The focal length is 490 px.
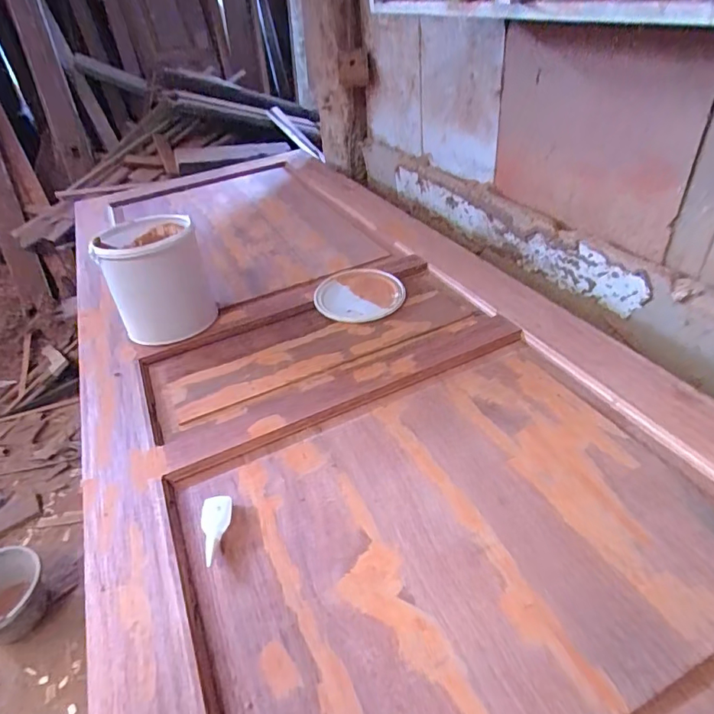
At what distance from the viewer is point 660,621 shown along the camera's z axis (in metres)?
0.474

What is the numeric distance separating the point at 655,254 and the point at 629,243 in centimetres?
7.4

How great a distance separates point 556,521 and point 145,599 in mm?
466

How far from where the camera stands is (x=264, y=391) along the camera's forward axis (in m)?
0.813

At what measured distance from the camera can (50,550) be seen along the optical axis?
1.665 meters

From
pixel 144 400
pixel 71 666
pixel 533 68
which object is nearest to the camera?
pixel 144 400

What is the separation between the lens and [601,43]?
866 mm

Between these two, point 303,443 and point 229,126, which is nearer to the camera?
point 303,443

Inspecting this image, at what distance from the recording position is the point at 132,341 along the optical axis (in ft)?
3.136

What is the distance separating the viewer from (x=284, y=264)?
1.239 m

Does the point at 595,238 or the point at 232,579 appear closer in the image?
the point at 232,579

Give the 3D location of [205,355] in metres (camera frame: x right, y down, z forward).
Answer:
(-0.283, -0.002, 0.919)

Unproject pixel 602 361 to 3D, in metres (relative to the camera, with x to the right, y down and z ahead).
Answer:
(0.383, 0.007, 0.770)

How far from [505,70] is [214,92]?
6.004 ft

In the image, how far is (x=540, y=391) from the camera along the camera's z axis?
29.40 inches

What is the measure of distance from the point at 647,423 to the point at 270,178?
1512 mm

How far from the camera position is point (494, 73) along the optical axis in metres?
1.093

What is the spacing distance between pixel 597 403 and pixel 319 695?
0.525 m

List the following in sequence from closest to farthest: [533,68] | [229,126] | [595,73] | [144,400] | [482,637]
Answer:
[482,637] < [144,400] < [595,73] < [533,68] < [229,126]

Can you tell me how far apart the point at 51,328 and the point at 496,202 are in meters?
2.265

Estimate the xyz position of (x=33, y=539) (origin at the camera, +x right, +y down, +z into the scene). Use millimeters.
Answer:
(-1095, 617, 1671)

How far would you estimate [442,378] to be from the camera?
79.2 cm

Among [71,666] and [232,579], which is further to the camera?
[71,666]
